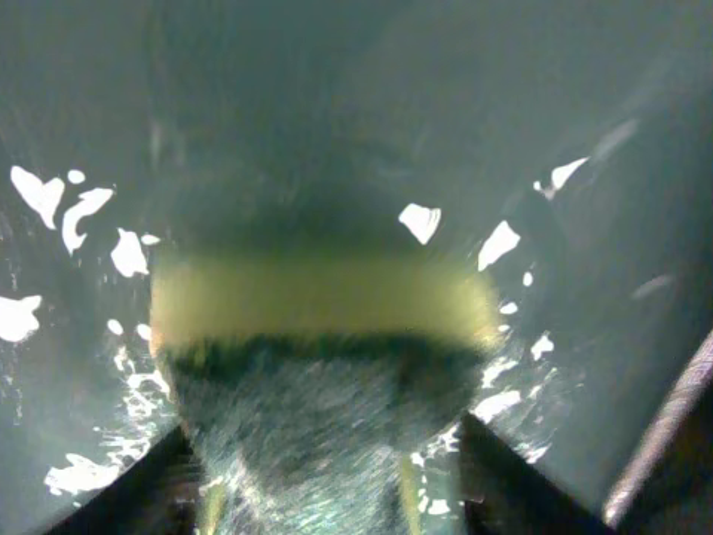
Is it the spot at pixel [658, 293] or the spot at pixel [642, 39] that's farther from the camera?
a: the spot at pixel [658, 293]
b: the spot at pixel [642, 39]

a

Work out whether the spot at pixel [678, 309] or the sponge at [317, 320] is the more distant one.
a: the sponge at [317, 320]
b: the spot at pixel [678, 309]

b

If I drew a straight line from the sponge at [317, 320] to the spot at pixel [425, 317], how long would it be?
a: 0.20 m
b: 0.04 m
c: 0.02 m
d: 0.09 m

c

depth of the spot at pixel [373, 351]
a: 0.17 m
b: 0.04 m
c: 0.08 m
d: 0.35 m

c

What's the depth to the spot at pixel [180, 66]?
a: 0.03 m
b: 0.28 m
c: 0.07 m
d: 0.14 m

c

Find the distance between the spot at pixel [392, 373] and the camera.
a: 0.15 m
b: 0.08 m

b

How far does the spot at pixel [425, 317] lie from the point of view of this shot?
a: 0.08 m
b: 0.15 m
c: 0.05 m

a

